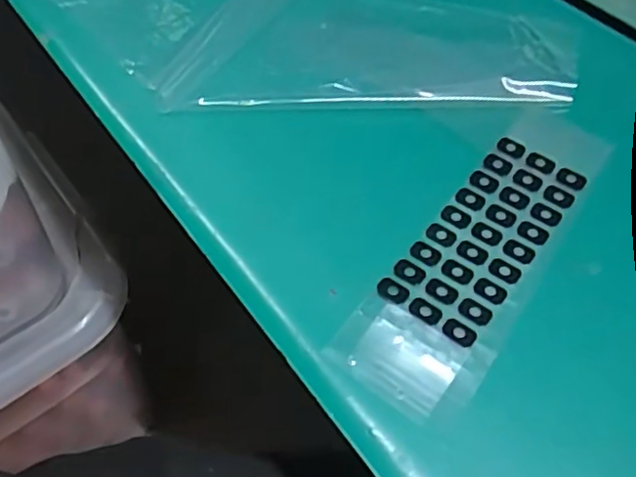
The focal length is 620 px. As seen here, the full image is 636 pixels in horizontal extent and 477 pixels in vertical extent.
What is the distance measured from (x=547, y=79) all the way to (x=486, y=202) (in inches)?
3.12

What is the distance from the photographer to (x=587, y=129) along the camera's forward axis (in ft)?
0.893

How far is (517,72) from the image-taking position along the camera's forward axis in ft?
0.923

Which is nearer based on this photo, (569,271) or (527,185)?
(569,271)

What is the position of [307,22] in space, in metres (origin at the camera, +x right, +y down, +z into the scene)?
(-0.005, -0.109, 0.311)

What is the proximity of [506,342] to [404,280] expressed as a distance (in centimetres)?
4.0

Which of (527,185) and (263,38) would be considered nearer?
(527,185)

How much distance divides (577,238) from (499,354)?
0.200 ft

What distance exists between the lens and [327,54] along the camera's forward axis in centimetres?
30.0

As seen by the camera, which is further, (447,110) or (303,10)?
(303,10)

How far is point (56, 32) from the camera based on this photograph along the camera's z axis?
1.054ft

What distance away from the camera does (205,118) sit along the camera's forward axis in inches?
10.85

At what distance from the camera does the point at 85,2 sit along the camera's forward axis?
0.338 metres

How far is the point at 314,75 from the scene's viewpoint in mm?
290

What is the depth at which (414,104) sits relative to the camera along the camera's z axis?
27.3 cm

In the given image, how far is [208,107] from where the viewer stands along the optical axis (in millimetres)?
273

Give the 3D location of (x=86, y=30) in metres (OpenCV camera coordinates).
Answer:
(-0.122, -0.110, 0.324)

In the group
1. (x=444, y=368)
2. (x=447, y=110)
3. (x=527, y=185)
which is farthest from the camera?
(x=447, y=110)

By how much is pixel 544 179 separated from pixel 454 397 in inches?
3.97

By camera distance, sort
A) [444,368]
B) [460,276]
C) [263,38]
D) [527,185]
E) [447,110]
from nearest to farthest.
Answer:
[444,368] < [460,276] < [527,185] < [447,110] < [263,38]

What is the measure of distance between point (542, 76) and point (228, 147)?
0.147 meters

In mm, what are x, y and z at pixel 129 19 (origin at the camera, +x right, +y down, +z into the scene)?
(-100, -116, 325)

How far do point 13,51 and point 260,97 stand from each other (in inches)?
17.35
